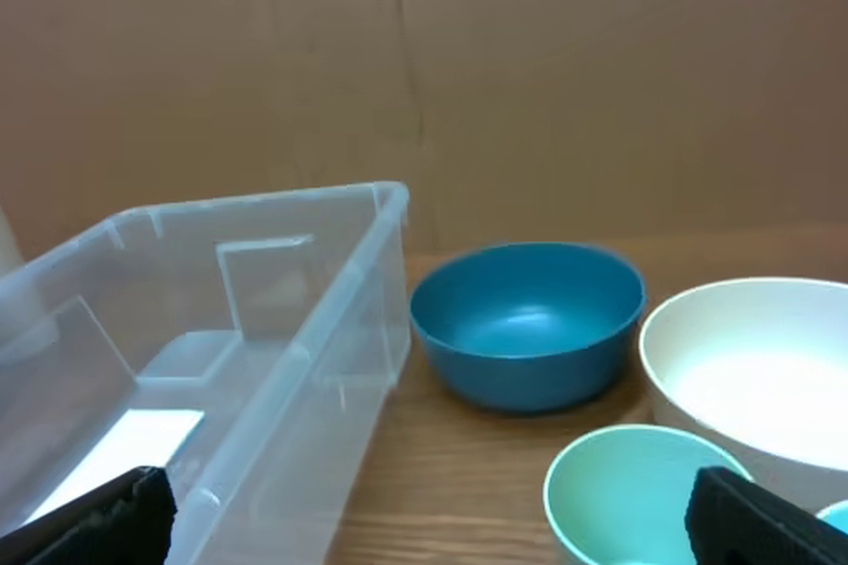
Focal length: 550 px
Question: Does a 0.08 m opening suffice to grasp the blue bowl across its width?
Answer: No

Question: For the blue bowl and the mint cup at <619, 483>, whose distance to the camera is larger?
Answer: The blue bowl

